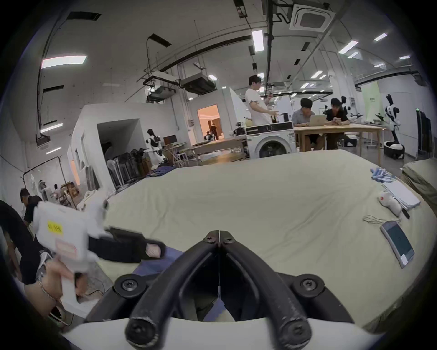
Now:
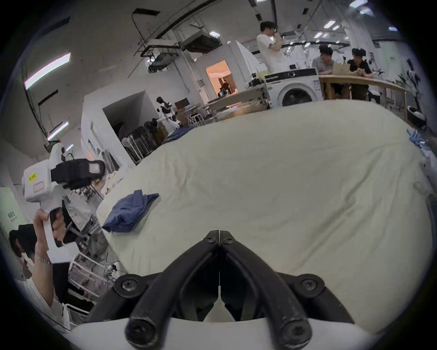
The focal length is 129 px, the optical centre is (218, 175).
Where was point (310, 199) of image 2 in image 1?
[255, 235]
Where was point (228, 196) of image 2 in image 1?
[196, 229]
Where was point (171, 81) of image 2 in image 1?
[165, 116]
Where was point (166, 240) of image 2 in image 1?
hidden
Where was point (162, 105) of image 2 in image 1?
[152, 138]
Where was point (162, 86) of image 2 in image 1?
[155, 119]
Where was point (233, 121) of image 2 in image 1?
[214, 166]
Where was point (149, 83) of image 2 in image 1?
[144, 113]
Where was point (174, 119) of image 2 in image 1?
[160, 153]
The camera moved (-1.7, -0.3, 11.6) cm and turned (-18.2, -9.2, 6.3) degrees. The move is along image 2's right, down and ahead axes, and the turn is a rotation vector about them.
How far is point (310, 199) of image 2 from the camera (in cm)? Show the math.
Match in image 1: (255, 235)
Lens distortion: too large to triangulate
Estimated depth ≈ 20.4 cm
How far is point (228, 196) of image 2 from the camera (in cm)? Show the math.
Match in image 1: (196, 229)
Lens distortion: too large to triangulate
Estimated depth ≈ 30.3 cm
